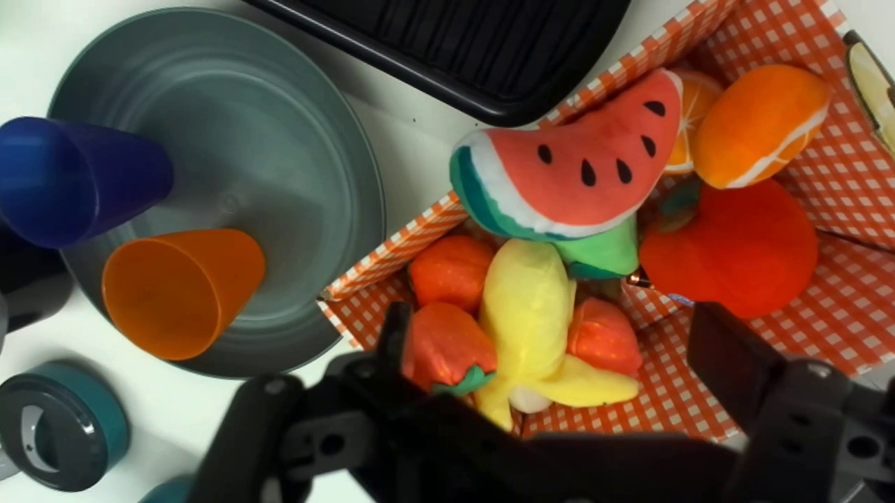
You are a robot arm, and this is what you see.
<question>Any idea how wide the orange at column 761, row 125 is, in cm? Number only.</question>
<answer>4.2</answer>
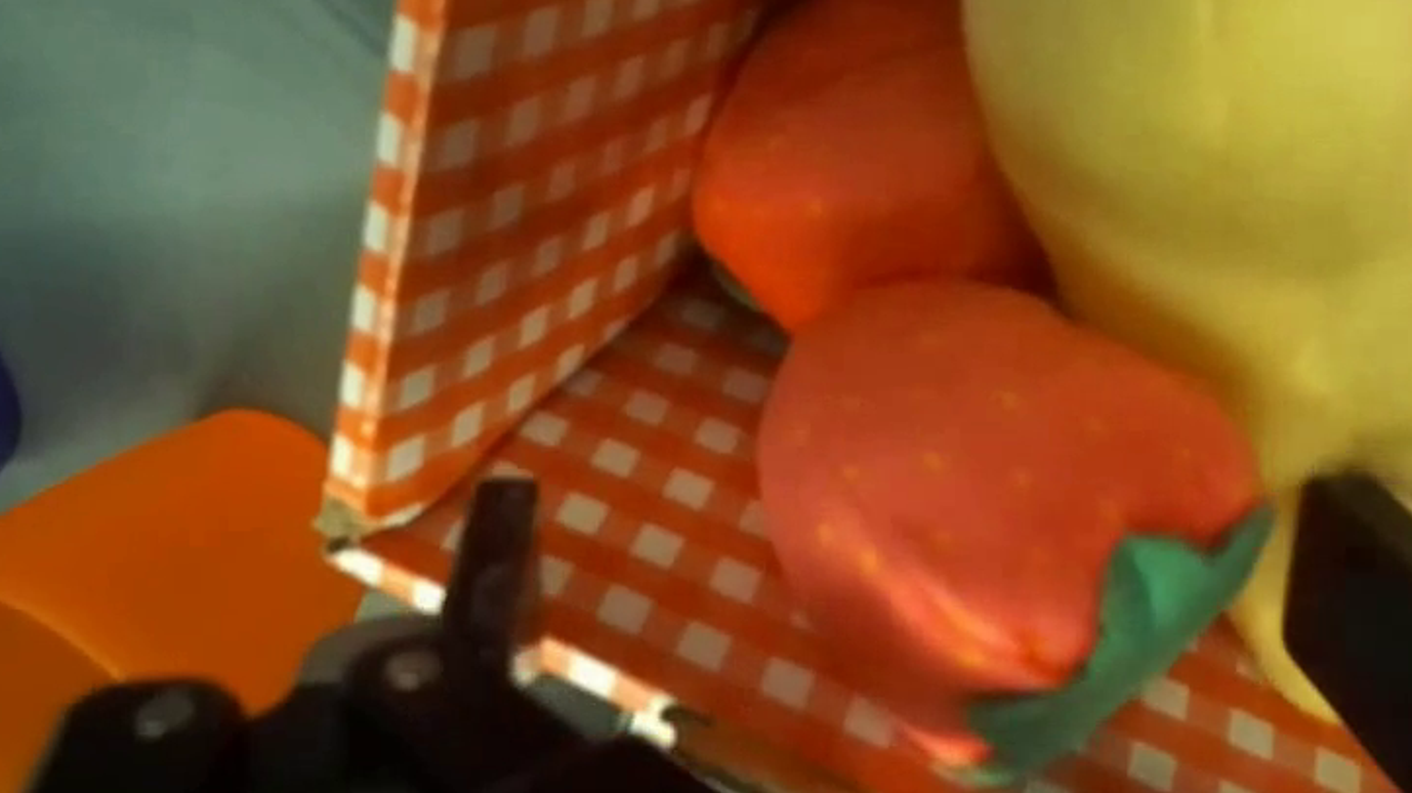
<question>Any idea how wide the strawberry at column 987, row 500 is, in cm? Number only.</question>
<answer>5.2</answer>
